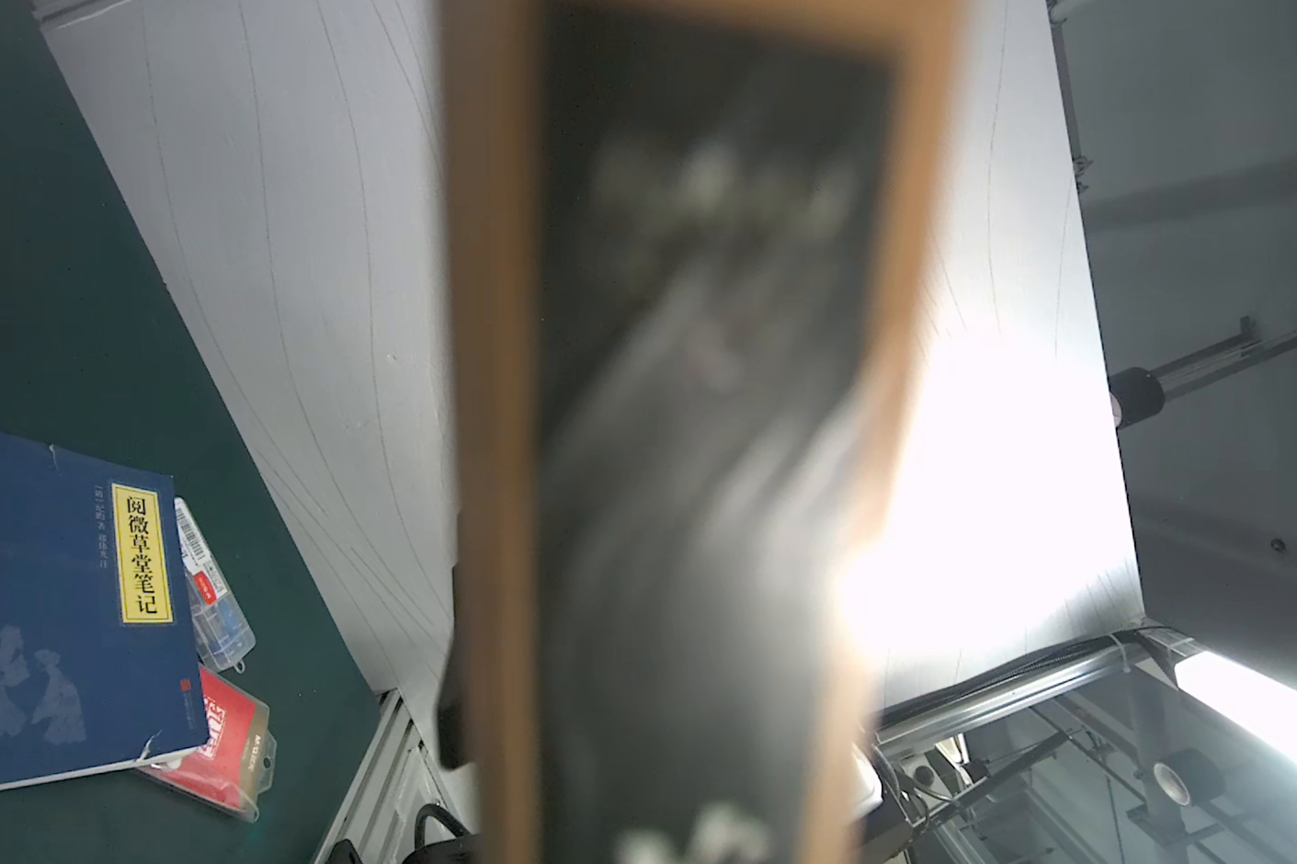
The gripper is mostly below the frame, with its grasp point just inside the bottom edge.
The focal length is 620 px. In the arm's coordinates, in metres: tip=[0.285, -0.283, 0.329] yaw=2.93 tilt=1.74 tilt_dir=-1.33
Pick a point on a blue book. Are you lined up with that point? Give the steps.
Blue book: at (63, 610)
Spot straight below the gripper: left of the image
Offset right in the image ≈ -0.100 m (measured in the arm's xy plane; from this camera angle, the point appears right of the landing spot)
Offset up in the image ≈ 0.262 m
Image right, in the arm's axes = (cos(yaw), sin(yaw)) = (cos(2.93), sin(2.93)) = (-0.978, 0.210)
Image up, in the arm's axes = (-sin(yaw), cos(yaw)) = (-0.210, -0.978)
Move = offset right * image right + offset up * image up = -0.100 * (-0.978, 0.210) + 0.262 * (-0.210, -0.978) = (0.043, -0.277) m
New position = tip + move = (0.285, -0.283) + (0.043, -0.277) = (0.328, -0.560) m
Length of the move = sqrt(0.043^2 + (-0.277)^2) = 0.280 m
Lined up (within 0.02 m)? 0.280 >= 0.02, so no
